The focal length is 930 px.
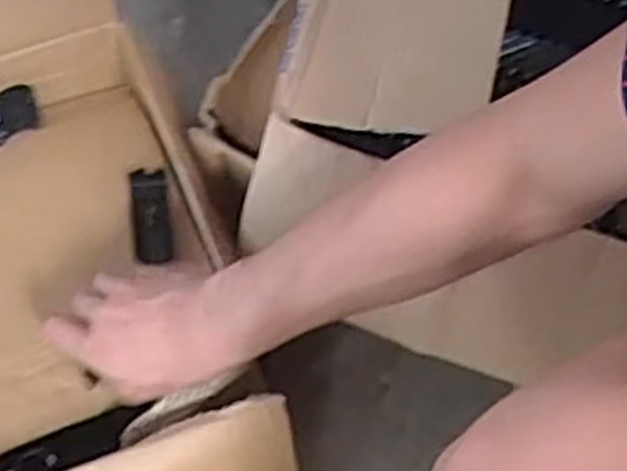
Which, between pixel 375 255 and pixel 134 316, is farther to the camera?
pixel 134 316

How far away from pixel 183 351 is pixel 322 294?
0.108 m

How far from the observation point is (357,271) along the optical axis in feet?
1.727

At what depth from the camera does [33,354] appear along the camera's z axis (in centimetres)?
69.8

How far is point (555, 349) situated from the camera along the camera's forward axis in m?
0.657

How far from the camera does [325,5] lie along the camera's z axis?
0.667m

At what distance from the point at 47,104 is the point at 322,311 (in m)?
0.398

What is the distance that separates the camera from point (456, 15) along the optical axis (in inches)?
25.88

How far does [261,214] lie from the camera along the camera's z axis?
0.678m

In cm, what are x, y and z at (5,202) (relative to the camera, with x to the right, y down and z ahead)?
(-25.4, -2.8, 76.6)

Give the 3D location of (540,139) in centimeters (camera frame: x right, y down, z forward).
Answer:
(11.1, -4.7, 45.7)

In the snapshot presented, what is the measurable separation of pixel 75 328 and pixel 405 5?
0.324 m

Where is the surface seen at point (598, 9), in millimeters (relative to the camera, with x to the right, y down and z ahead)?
(223, -178, 726)

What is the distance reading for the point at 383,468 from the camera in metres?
0.753

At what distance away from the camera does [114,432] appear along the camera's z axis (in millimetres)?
673

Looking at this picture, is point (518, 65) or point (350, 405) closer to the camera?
point (518, 65)

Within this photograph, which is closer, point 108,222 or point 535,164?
point 535,164

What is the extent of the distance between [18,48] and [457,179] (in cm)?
45.6

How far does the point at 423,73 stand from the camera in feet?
2.102

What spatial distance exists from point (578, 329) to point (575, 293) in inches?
1.21

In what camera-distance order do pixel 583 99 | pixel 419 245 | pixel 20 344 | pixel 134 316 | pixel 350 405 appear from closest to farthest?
1. pixel 583 99
2. pixel 419 245
3. pixel 134 316
4. pixel 20 344
5. pixel 350 405

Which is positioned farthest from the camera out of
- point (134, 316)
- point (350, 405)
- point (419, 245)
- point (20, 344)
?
point (350, 405)

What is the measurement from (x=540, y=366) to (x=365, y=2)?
0.929 ft
